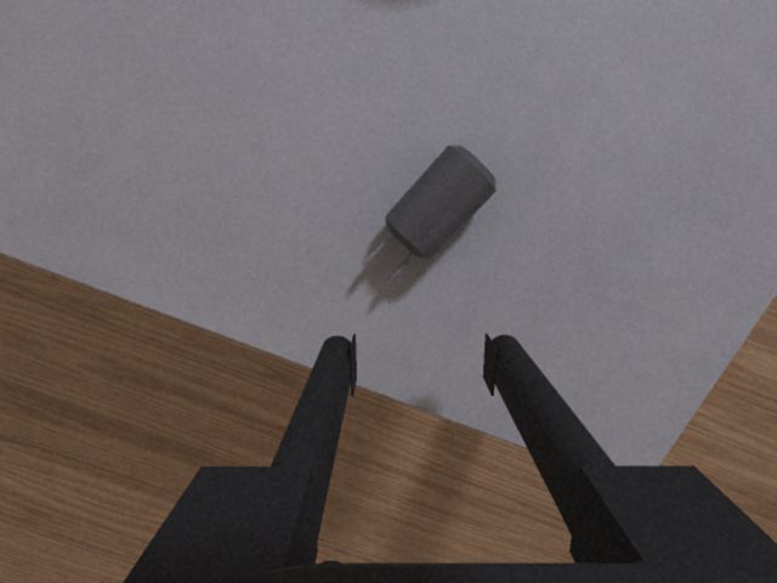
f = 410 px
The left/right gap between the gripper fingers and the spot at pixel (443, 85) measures 1 centimetre to the right.
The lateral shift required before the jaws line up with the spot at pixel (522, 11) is 4 centimetres to the right.
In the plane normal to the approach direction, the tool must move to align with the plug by 1 centimetre to the right and 6 centimetres up.
